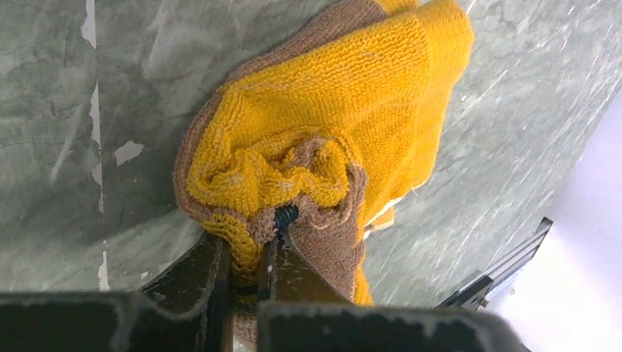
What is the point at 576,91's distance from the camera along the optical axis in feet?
1.351

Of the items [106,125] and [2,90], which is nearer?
[2,90]

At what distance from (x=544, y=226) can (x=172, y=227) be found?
647 millimetres

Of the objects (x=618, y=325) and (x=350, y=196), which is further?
(x=618, y=325)

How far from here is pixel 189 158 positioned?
0.125m

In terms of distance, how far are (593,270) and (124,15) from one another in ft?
2.418

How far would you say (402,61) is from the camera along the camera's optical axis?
0.433 feet

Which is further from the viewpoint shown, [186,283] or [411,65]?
[411,65]

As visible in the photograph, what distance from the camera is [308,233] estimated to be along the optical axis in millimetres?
127

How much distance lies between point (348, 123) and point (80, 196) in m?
0.085

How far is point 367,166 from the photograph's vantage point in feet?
0.521

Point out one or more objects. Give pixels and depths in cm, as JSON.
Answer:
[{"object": "yellow towel", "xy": [330, 118], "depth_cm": 13.3}]

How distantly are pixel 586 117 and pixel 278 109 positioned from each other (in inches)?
18.63

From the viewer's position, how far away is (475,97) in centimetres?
26.9

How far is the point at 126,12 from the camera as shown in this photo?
103mm

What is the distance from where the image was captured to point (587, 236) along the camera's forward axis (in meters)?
0.647

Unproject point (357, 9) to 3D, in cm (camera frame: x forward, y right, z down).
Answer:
(14.5, 1.6, -5.7)

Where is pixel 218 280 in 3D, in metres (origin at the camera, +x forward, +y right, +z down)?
(0.085, -0.019, 0.021)
